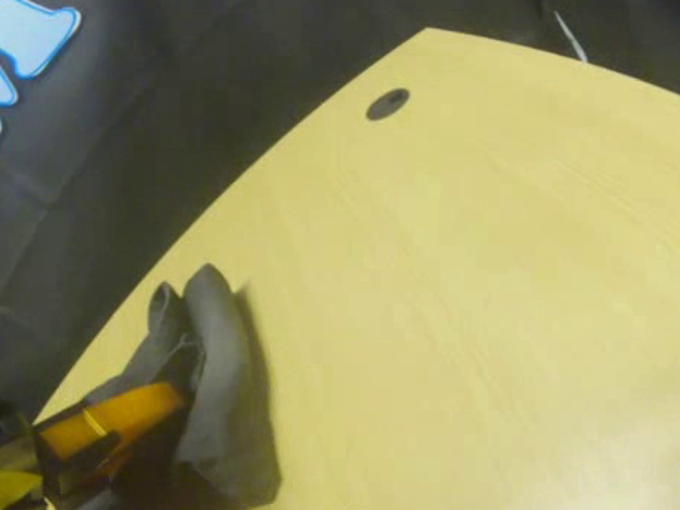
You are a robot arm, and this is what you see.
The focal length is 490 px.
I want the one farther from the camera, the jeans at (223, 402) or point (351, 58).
Probably point (351, 58).
